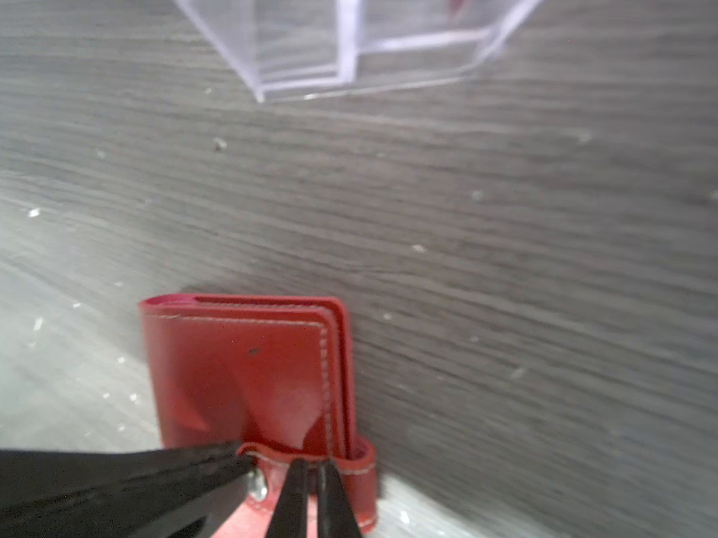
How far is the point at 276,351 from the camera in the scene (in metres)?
0.097

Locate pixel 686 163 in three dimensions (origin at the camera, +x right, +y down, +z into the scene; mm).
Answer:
(59, -18, 70)

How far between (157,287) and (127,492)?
7.4 cm

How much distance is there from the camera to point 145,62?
0.106m

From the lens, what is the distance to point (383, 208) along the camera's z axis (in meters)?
0.089

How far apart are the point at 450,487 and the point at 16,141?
0.218 meters

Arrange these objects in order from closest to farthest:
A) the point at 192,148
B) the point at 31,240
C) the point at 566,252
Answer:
1. the point at 566,252
2. the point at 192,148
3. the point at 31,240

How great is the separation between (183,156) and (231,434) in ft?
0.291

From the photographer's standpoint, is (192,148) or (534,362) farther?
(192,148)

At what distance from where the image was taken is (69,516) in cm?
5.4

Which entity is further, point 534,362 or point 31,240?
point 31,240

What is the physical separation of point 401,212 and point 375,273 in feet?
0.054

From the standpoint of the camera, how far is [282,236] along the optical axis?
10.0 cm

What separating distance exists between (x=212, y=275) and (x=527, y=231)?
0.094 meters

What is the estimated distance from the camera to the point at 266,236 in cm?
10.2

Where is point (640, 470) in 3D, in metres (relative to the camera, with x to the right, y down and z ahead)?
(0.060, 0.041, 0.080)

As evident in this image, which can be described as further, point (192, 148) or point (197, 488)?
point (192, 148)

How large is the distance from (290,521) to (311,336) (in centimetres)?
4.1

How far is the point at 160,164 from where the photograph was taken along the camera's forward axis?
111 millimetres

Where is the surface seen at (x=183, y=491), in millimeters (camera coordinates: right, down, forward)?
(-44, 52, 76)

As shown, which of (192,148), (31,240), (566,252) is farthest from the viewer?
(31,240)

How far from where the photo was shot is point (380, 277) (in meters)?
0.092

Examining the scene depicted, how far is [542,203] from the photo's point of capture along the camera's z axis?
0.256 ft
